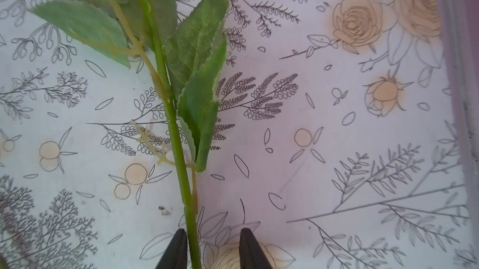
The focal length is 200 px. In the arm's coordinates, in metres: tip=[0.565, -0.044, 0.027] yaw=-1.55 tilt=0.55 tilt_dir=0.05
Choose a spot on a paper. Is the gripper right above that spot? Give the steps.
Paper: pixel (335, 171)
Going straight down, the gripper lands at: (211, 233)
Gap right in the picture ≈ 0.065 m
Gap up in the picture ≈ 0.031 m
Picture right, in the arm's axes = (cos(yaw), sin(yaw)) = (cos(-1.55), sin(-1.55)) = (0.021, -1.000)
Picture up, in the arm's axes = (-sin(yaw), cos(yaw)) = (1.000, 0.021)
Move = gap right * picture right + gap up * picture up = 0.065 * (0.021, -1.000) + 0.031 * (1.000, 0.021) = (0.032, -0.064) m
Goal = tip + move = (0.565, -0.044) + (0.032, -0.064) = (0.597, -0.108) m
Length of the move = sqrt(0.032^2 + (-0.064)^2) = 0.072 m
Lined up (within 0.02 m)? 0.072 >= 0.02, so no
